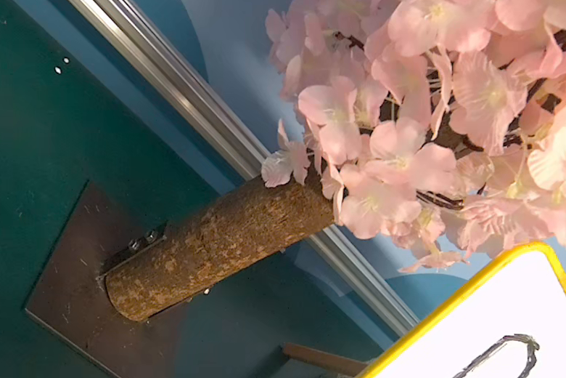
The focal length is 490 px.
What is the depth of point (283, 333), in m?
0.602
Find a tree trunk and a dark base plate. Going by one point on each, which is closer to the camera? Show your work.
Tree trunk: at (257, 219), depth: about 32.1 cm
Dark base plate: at (128, 347), depth: about 39.9 cm
Comparison: 32.1 < 39.9
Closer: tree trunk
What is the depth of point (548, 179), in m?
0.200
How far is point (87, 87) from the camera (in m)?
0.476
